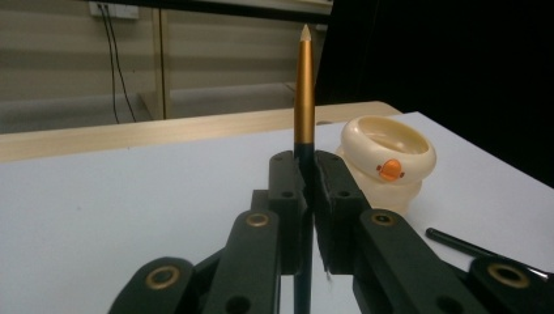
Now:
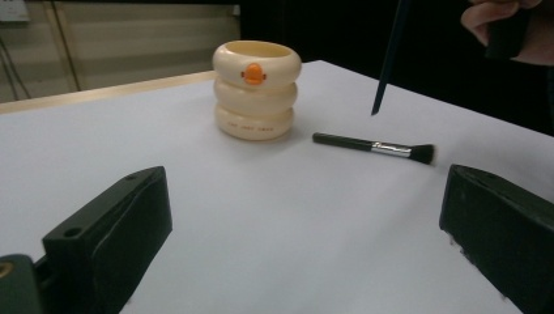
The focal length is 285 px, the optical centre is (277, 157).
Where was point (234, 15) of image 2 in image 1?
[317, 29]
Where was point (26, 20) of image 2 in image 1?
[136, 17]
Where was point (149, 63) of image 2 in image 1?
[228, 66]
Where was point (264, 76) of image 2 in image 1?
[402, 174]
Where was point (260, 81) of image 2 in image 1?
[396, 178]
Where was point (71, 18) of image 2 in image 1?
[171, 19]
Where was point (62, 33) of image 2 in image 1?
[161, 31]
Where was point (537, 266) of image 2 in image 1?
on the gripper
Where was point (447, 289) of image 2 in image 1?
out of view
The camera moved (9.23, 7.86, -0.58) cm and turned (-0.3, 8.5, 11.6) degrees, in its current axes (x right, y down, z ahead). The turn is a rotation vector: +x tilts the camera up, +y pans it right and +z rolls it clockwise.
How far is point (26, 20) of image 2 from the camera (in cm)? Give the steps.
Same point in image 1: (136, 17)
Lens distortion: small
Corrected for the turn = (136, 17) rotated by (0.3, -8.5, -11.6) degrees = (49, 40)
Disparity in x = 49 − 26 = 23 px
Pixels from centre = 49 − 277 = -228 px
Depth = (focal length × move right − pixels from centre × move ahead) / disparity = (285 × 9.23 − (-228) × (-0.58)) / 23 = (2630.55 − 132.24) / 23 = 2498.31 / 23 = 108.6 cm
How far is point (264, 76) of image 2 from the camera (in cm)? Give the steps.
Same point in image 1: (402, 174)
Lens distortion: small
Corrected for the turn = (402, 174) rotated by (0.3, -8.5, -11.6) degrees = (355, 152)
Disparity in x = 355 − 264 = 91 px
Pixels from centre = 355 − 277 = 78 px
Depth = (focal length × move right − pixels from centre × move ahead) / disparity = (285 × 9.23 − 78 × (-0.58)) / 91 = (2630.55 − (-45.24)) / 91 = 2675.79 / 91 = 29.4 cm
